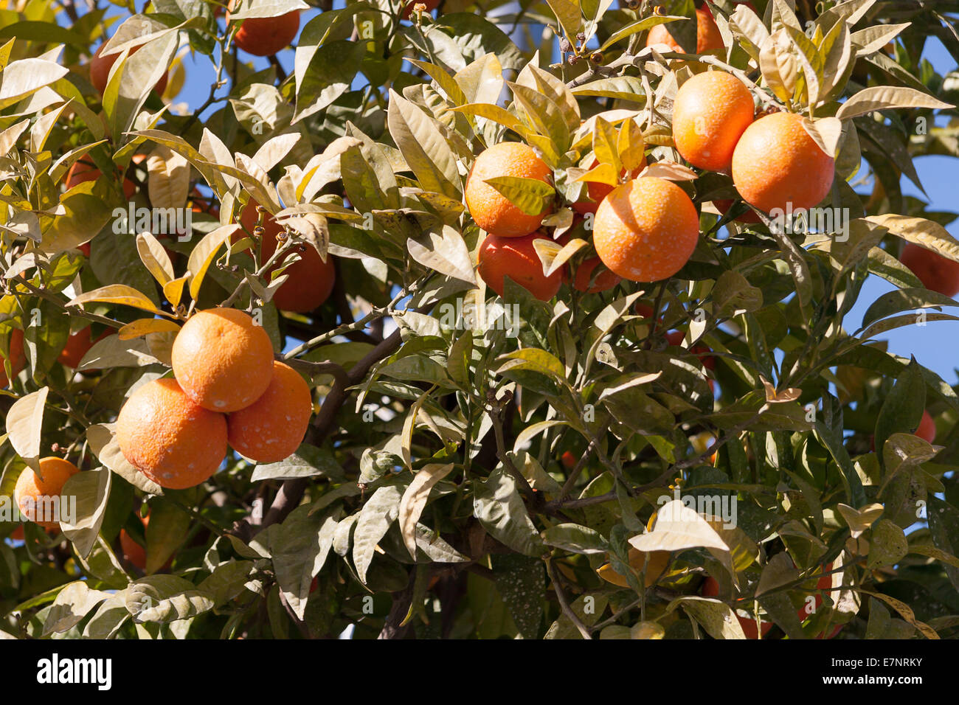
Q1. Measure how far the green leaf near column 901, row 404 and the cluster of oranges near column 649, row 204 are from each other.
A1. The green leaf near column 901, row 404 and the cluster of oranges near column 649, row 204 sit about 31.9 centimeters from each other.

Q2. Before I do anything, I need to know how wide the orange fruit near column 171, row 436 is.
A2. A grasp on the orange fruit near column 171, row 436 requires a jaw opening of about 7.1 centimeters.

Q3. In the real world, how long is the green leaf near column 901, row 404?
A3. At its longest, the green leaf near column 901, row 404 measures roughly 11.2 centimeters.

